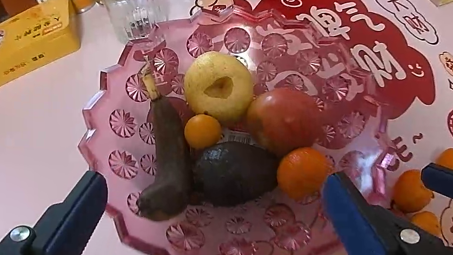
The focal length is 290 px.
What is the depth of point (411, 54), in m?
0.362
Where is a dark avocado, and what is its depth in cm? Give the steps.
Position in the image: (232, 173)
Edges: (236, 141), (236, 205)
Span in the image = 205 - 141 = 64 px
Physical span ≈ 5.4 cm
Distance from the camera = focal length · physical span / span in the image = 290 · 5.4 / 64 = 24.5 cm
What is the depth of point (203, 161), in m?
0.228
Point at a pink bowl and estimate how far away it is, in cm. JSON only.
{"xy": [271, 236], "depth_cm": 20.3}
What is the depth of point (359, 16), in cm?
41.1
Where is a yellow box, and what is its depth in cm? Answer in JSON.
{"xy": [41, 34], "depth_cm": 35.0}
